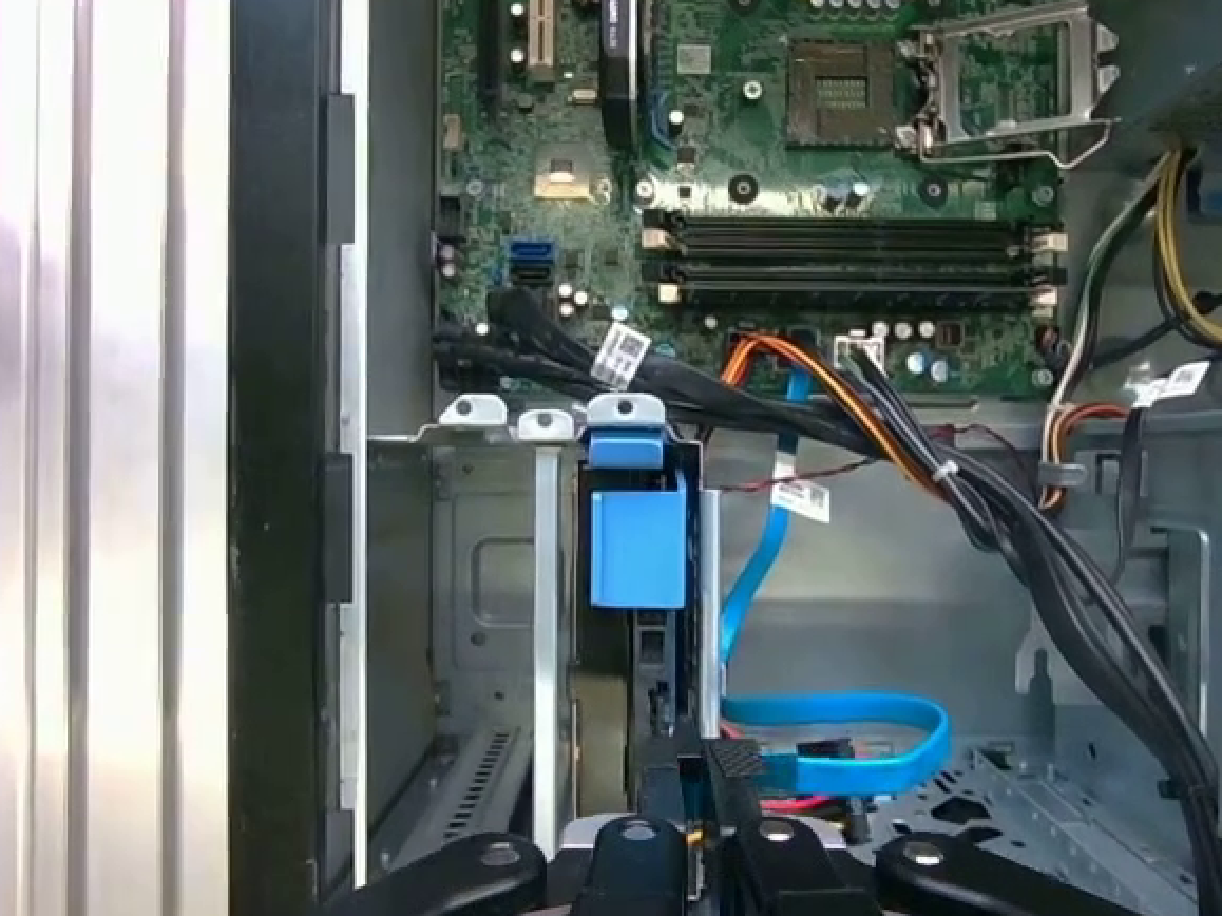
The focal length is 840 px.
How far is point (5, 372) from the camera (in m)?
0.348
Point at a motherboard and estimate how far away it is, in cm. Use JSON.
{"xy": [682, 129], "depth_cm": 32.8}
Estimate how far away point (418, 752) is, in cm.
30.3
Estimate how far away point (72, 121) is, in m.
0.350
